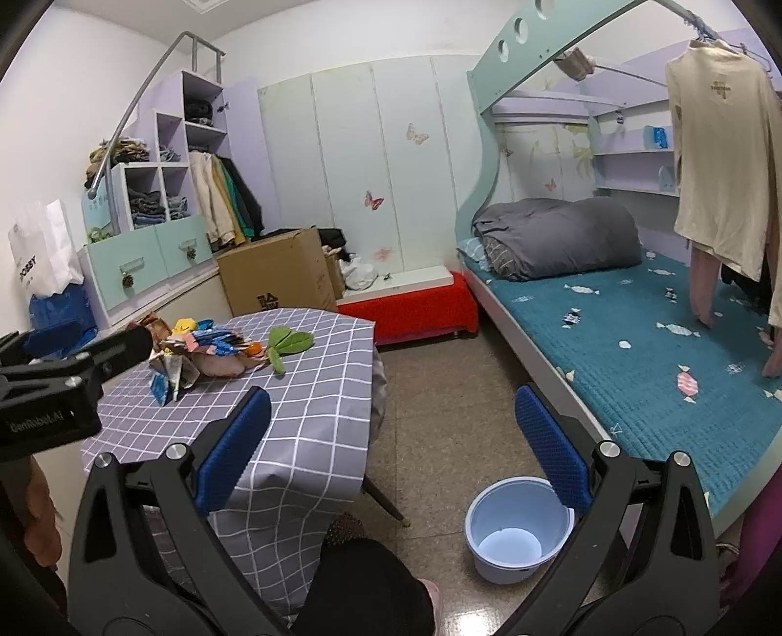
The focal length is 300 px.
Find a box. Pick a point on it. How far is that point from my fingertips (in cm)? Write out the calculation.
Where the fingertips would meet: at (395, 385), depth ≈ 12.9 cm
Box: at (335, 272), depth ≈ 170.3 cm
Ahead = object depth − fingertip depth = 170.3 − 12.9 = 157.4 cm
Right of the fingertips ≈ -32.9 cm
Down from the fingertips ≈ -20.4 cm
Total distance = √(ahead² + right² + down²) = √(157.4² + (-32.9)² + (-20.4)²) = 162.1 cm
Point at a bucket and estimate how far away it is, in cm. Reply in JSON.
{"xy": [517, 524], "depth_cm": 62.3}
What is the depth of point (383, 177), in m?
1.79
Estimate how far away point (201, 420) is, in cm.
31.6
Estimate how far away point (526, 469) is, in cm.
85.2
